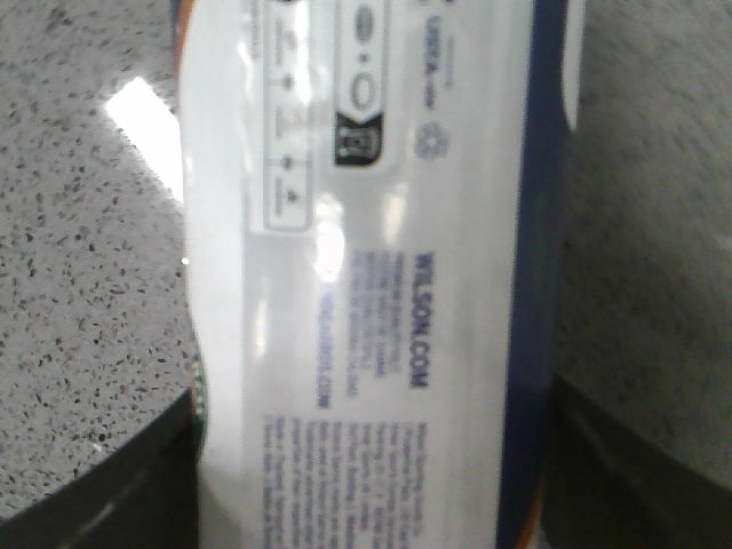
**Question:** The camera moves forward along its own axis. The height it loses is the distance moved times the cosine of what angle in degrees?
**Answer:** 7

